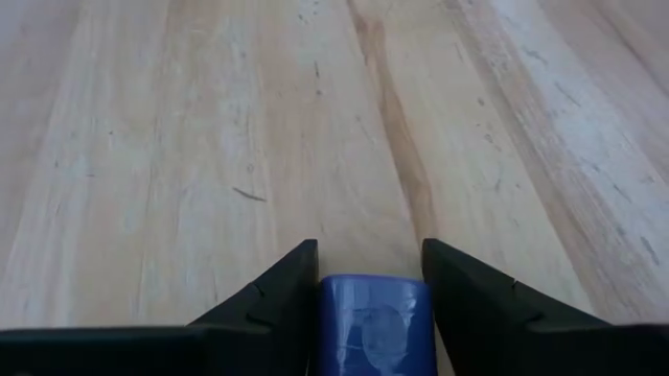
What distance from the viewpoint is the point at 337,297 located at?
0.084m

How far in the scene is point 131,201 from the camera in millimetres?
115

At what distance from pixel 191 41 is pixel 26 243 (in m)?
0.098

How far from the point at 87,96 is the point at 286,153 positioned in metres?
0.088

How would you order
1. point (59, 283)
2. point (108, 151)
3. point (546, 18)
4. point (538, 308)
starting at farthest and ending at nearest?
1. point (546, 18)
2. point (108, 151)
3. point (59, 283)
4. point (538, 308)

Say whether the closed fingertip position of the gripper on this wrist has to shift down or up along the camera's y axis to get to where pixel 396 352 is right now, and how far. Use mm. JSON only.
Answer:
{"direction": "down", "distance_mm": 19}

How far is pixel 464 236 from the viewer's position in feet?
0.345

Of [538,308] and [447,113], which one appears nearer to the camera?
[538,308]

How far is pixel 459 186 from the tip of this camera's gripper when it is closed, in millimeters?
37

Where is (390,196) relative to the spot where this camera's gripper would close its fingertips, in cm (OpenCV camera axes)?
(0.7, -1.7, 0.2)

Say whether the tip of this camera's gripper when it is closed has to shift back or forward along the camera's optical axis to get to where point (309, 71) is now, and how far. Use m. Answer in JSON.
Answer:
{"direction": "forward", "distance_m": 0.027}

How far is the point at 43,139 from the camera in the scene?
12.7cm

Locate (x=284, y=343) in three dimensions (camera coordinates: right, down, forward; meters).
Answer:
(-0.010, 0.030, 0.066)

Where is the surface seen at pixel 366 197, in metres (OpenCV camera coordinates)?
(0.010, 0.002, 0.112)

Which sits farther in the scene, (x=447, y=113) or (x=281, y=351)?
(x=447, y=113)

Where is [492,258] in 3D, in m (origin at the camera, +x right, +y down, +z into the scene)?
(0.047, 0.020, 0.102)

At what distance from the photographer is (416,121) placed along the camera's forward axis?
12.4cm

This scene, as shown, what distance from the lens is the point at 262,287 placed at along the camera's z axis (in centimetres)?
7.2

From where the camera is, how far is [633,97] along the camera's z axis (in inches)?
4.92

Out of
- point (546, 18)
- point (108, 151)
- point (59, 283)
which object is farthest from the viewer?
point (546, 18)

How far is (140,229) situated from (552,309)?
115mm

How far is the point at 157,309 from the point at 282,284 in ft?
0.166

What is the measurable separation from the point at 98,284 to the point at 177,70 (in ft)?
0.286

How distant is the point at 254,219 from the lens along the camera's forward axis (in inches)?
4.34

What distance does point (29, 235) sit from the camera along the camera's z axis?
0.363 feet

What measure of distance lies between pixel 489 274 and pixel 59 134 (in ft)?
0.510

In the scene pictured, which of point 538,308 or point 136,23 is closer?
point 538,308
